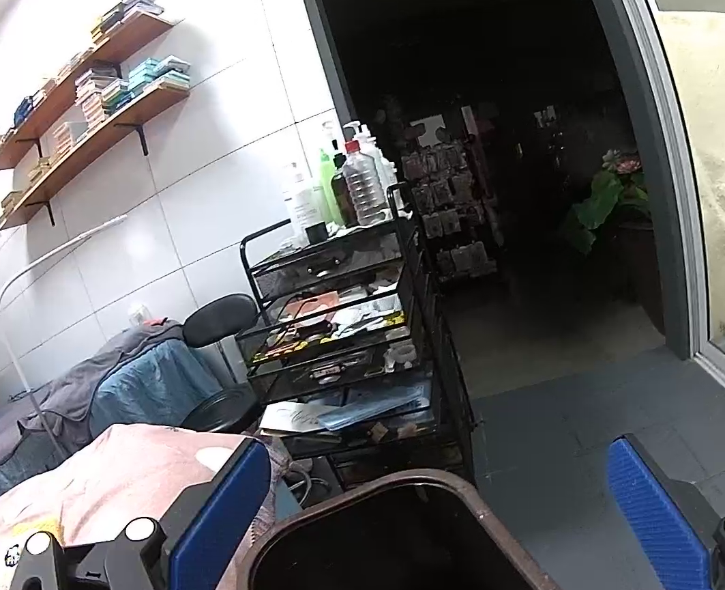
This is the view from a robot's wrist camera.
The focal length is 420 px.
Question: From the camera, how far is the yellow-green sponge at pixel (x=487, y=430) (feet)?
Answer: Not in frame

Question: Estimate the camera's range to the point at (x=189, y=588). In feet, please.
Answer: 0.2 ft

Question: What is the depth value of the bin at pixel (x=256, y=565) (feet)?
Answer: 0.9 ft

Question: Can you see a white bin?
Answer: Nope

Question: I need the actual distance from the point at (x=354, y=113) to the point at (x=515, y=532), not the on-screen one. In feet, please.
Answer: 4.2 ft

